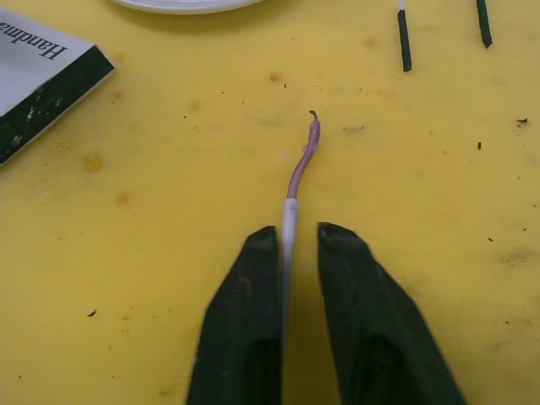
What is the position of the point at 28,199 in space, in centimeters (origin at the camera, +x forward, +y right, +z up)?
(11.1, -8.3, 0.0)

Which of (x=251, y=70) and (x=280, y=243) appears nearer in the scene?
(x=280, y=243)

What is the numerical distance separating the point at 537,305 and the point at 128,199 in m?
0.129

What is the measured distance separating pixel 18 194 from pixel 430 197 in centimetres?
14.1

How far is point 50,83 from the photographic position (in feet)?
0.410

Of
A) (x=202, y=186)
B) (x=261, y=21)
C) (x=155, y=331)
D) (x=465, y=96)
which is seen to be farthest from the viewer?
(x=261, y=21)

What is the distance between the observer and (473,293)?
0.308 feet

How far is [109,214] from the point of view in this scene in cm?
10.8

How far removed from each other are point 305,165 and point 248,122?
2.9cm

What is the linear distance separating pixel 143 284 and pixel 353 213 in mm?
68

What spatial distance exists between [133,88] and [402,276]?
0.127 meters

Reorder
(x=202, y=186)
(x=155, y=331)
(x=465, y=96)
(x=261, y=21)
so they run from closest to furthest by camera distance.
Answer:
(x=155, y=331) < (x=202, y=186) < (x=465, y=96) < (x=261, y=21)

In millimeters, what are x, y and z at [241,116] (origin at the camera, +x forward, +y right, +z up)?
(129, -12, 33)

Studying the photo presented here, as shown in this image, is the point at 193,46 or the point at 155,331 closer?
the point at 155,331

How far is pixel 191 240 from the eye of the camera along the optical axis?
10.3 cm

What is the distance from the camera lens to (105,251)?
101mm

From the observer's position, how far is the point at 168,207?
10.9 cm

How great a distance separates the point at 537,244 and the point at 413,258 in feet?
0.131

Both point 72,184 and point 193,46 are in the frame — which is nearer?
point 72,184

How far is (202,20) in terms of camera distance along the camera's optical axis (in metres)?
0.161

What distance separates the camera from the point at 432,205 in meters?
0.109

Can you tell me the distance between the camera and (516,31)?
159mm

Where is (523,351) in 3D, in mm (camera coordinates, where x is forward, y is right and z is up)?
(86, 67, -40)
